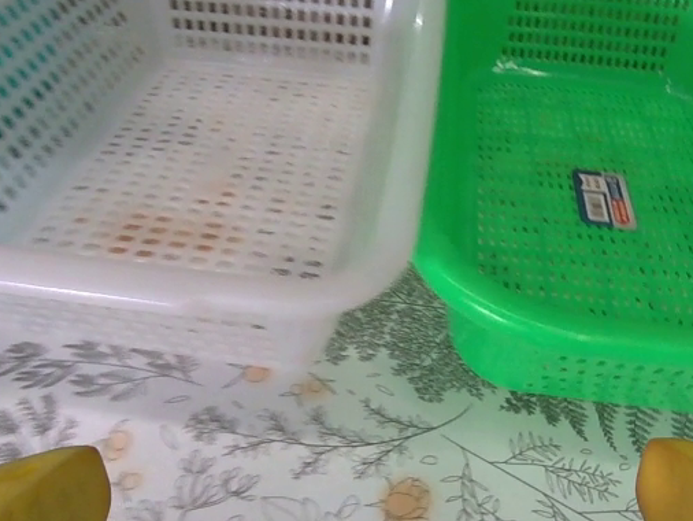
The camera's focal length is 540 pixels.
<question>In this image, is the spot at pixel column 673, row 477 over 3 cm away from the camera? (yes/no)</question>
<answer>yes</answer>
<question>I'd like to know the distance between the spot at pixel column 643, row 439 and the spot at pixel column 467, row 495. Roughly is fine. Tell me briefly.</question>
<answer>Around 9 cm, point to point.</answer>
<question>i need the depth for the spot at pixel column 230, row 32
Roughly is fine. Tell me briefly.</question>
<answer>Depth: 44 cm.</answer>
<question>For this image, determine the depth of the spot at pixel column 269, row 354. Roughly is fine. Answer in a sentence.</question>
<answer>It's about 24 cm away.</answer>
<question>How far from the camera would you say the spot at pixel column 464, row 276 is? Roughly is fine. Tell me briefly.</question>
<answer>Roughly 18 cm.</answer>
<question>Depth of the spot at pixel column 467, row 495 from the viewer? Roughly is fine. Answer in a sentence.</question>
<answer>It's 22 cm away.</answer>
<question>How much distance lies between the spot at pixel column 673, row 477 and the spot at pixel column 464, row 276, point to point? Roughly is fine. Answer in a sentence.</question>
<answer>I get 10 cm.</answer>
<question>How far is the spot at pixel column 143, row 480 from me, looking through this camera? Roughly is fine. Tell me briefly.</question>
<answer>About 23 cm from the camera.</answer>
